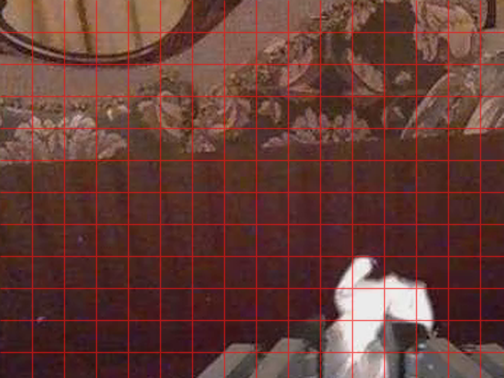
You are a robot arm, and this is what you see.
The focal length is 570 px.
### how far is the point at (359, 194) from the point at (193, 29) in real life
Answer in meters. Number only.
1.334

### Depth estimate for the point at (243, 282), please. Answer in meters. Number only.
0.305

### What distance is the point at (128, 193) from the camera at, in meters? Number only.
0.426

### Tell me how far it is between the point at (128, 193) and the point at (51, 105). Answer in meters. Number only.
1.179

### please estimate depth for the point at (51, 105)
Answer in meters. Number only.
1.511

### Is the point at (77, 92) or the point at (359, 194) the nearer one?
point at (359, 194)

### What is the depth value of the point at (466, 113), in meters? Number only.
0.992

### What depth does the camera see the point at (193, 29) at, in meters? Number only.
1.625

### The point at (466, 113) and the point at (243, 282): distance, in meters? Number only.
0.813

